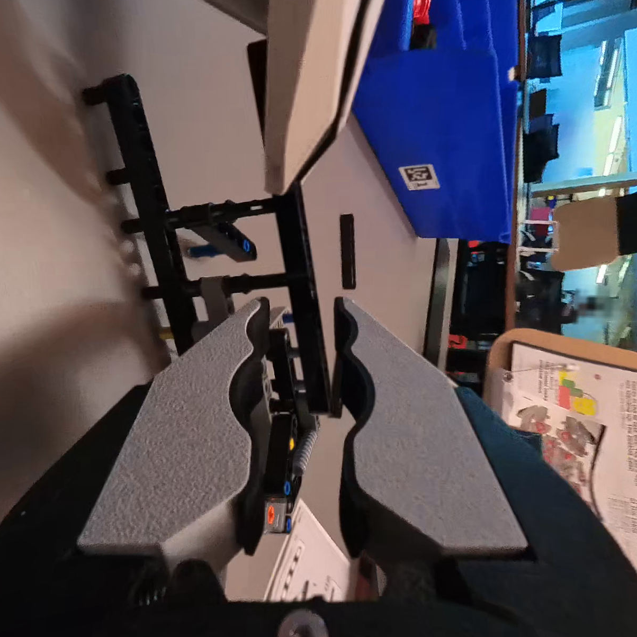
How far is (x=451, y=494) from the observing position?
0.070 metres

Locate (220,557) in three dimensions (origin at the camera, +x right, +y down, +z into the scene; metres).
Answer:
(-0.017, 0.042, 0.071)

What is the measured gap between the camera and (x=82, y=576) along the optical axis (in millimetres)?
56

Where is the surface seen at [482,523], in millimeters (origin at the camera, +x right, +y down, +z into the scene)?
(25, 32, 65)

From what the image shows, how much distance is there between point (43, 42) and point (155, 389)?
11.0 centimetres

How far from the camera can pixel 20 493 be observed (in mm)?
114

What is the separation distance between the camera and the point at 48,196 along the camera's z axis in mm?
125

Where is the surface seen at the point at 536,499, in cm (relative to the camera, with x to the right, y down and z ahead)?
(3.6, 3.0, 7.0)

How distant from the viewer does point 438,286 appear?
665mm

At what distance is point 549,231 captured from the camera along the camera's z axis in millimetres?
2294

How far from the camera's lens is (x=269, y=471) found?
14.9 centimetres

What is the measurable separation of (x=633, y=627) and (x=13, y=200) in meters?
0.155

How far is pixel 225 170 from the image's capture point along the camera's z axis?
0.199m

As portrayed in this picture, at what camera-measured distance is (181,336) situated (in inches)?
6.10

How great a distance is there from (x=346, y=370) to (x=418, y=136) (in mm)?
299
